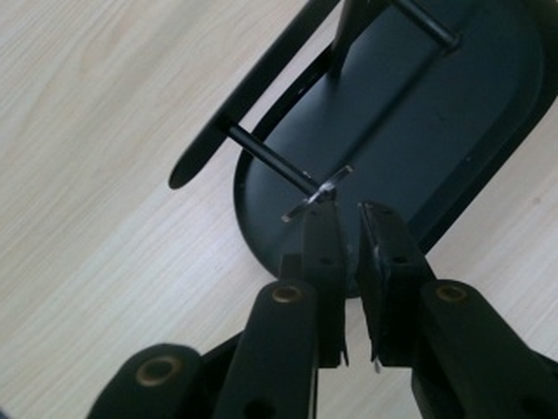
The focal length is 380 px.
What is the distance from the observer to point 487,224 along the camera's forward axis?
0.941 feet

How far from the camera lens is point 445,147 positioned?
0.949 feet

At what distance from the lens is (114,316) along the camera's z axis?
30.4 centimetres

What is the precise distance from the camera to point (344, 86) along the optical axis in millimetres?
295

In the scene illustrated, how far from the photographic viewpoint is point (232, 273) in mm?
299

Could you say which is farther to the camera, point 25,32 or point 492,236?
point 25,32

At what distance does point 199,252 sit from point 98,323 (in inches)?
3.78

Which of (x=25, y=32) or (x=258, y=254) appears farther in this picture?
(x=25, y=32)

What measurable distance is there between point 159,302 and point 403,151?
0.225 m

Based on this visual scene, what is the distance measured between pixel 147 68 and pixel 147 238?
0.439ft

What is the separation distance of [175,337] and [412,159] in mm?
232

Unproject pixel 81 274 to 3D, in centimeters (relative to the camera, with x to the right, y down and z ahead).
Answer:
(-15.3, 5.1, 30.7)

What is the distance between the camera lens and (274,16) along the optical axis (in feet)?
0.991

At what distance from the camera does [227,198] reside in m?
0.301

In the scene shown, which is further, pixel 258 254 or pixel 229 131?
pixel 258 254

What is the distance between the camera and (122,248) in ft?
1.001

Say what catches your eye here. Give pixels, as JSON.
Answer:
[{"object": "small metal key ring", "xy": [318, 192]}]

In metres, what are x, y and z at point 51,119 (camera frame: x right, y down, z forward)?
(-0.178, -0.071, 0.311)
